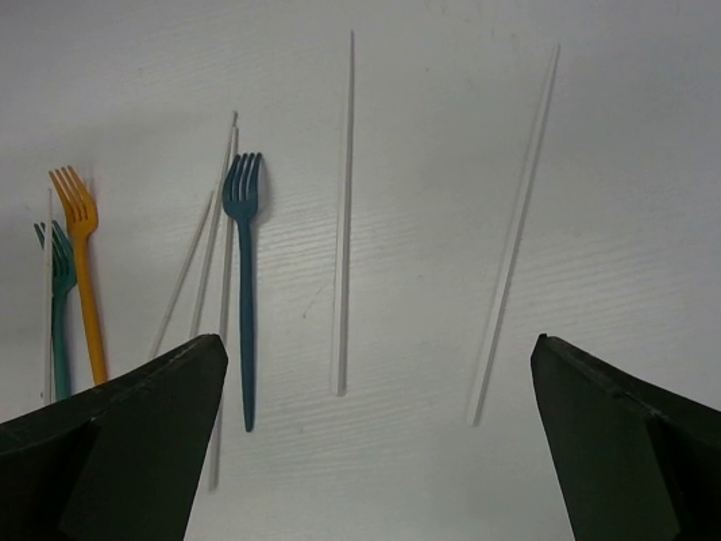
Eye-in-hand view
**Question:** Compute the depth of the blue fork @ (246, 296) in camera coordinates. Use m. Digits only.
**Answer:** 0.335

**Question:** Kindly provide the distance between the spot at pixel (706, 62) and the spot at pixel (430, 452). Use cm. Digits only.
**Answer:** 27.5

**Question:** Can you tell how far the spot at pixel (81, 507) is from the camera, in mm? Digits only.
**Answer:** 81

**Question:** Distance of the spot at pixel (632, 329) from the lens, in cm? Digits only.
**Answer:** 28.8

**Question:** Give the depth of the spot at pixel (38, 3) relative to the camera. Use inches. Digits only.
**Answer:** 15.9

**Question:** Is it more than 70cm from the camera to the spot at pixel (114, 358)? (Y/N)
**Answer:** N.

